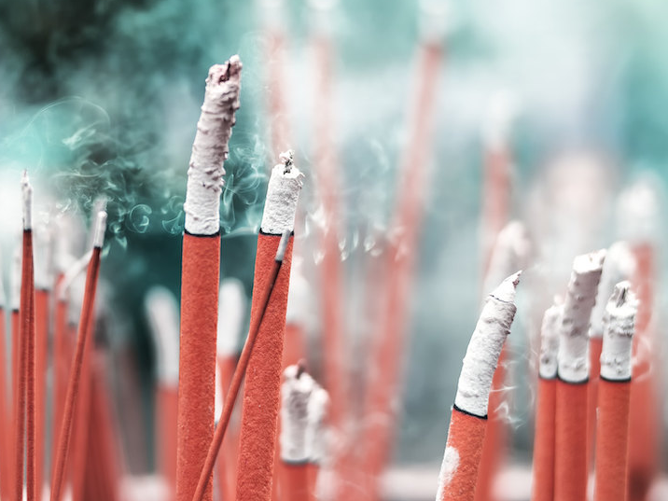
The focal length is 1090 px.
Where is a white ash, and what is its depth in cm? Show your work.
Location: (213, 147)
Opposite edges: (198, 233), (235, 54)
Span in the image = sqrt((235 - 198)**2 + (233 - 54)**2) = 183 px
Actual span ~ 4.6 cm
Depth = focal length * actual span / span in the image = 1090 * 4.6 / 183 = 27.4 cm
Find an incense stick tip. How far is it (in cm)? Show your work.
Location: (486, 349)
Opposite edges: (466, 410), (512, 274)
Span in the image = sqrt((512 - 466)**2 + (410 - 274)**2) = 144 px
Actual span ~ 3.5 cm
Depth = focal length * actual span / span in the image = 1090 * 3.5 / 144 = 26.5 cm
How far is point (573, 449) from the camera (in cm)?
29.8
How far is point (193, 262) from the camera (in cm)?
28.5
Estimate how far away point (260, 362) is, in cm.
29.0
